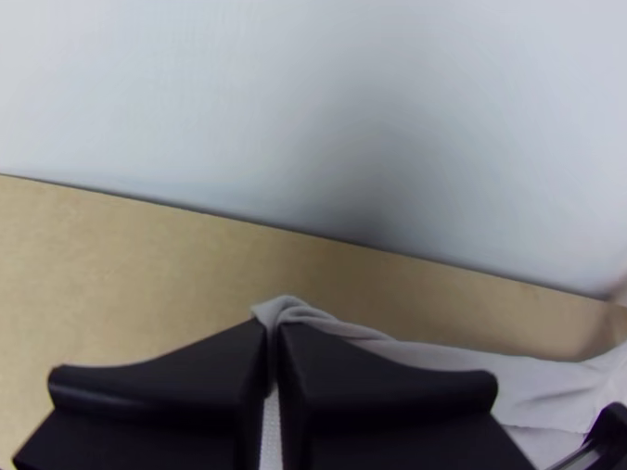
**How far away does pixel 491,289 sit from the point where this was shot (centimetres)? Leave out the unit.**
27.9

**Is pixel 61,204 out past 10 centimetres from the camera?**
Yes.

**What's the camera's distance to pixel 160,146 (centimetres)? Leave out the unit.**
18.5

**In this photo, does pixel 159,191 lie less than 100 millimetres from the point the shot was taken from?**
No.

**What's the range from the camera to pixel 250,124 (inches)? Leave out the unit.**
7.1

